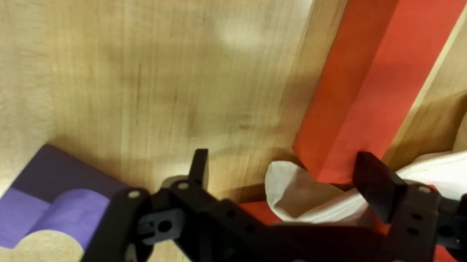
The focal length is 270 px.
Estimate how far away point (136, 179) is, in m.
0.176
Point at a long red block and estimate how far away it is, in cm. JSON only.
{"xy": [393, 33], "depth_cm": 12.5}
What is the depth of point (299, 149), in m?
0.179
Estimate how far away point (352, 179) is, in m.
0.163
